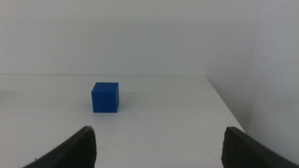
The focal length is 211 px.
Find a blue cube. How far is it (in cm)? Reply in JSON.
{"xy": [105, 97], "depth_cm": 44.6}
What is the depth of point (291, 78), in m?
0.485
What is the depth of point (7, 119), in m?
0.433
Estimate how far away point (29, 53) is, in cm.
63.1
